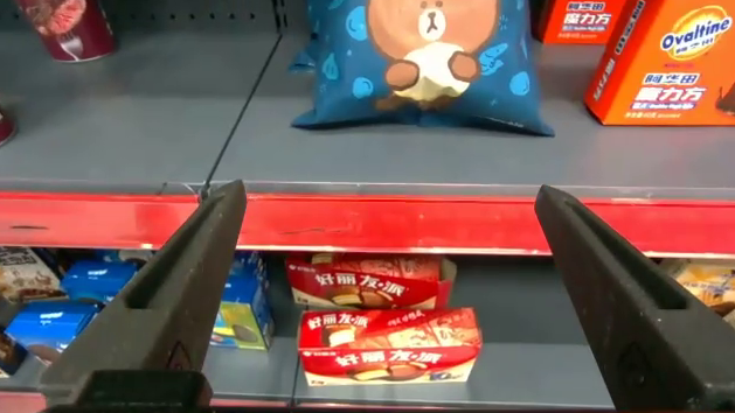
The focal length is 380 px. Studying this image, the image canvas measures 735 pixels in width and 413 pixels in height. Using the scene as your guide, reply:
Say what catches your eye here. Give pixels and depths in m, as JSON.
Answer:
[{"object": "blue bear-print snack bag", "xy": [421, 61], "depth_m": 0.253}]

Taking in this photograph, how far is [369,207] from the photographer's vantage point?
25.6 centimetres

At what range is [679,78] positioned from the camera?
0.915 ft

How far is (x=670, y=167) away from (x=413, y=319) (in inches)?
14.15

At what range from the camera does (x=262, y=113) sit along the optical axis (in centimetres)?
33.1

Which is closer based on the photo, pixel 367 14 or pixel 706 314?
pixel 706 314

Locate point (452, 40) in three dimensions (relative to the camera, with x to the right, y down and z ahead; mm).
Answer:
(56, -109, 250)

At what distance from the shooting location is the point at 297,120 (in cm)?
31.0

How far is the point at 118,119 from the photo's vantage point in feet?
1.090

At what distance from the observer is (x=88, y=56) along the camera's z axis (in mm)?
418

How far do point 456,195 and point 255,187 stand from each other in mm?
139

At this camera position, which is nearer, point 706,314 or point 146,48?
point 706,314

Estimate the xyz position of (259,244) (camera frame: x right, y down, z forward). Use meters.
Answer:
(-0.075, 0.027, 0.268)

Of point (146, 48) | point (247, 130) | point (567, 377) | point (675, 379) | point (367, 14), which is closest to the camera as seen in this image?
point (675, 379)

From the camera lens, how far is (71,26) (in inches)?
15.51

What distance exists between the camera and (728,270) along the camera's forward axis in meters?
0.552

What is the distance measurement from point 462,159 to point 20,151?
344mm

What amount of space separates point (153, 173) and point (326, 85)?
5.54 inches
